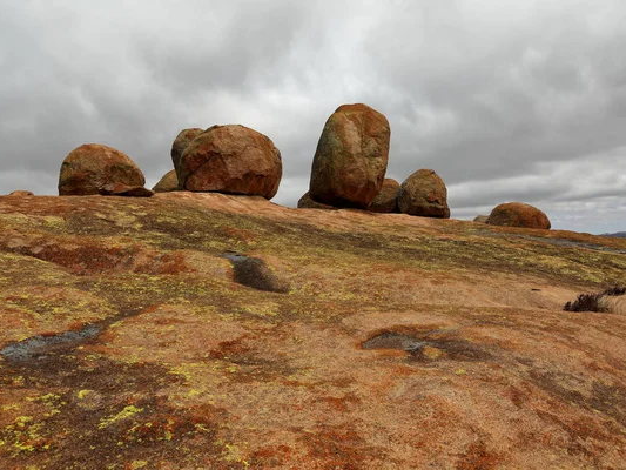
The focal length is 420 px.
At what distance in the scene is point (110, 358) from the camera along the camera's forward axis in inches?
287

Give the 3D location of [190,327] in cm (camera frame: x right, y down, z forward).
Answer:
(-266, 201, 920)

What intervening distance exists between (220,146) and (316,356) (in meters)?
30.9

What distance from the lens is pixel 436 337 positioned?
9450mm

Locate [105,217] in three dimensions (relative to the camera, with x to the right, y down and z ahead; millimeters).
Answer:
(-10289, -845, 20877)

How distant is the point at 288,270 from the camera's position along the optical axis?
16.5m

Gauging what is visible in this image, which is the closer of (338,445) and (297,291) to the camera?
(338,445)

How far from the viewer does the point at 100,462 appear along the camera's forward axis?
15.1 ft

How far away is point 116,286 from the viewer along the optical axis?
39.1 feet

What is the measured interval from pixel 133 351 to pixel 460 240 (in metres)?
26.5

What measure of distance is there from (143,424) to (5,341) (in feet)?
12.8

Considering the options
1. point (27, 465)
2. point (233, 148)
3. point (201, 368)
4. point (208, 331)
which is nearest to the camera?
point (27, 465)

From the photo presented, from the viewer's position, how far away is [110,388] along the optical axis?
6.21 m

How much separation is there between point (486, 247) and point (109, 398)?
2675 centimetres

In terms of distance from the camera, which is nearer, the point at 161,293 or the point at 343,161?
the point at 161,293

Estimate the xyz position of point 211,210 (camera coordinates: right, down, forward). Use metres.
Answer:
(-6.71, -1.60, 28.03)

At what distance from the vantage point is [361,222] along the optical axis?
33673mm

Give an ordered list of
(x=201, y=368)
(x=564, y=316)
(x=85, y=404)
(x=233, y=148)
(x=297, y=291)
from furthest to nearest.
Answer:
(x=233, y=148) → (x=297, y=291) → (x=564, y=316) → (x=201, y=368) → (x=85, y=404)

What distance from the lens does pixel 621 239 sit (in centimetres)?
4104

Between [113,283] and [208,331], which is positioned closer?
[208,331]

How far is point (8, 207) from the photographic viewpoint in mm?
20326

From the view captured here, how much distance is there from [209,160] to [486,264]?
24.1m

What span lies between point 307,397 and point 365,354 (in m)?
2.42
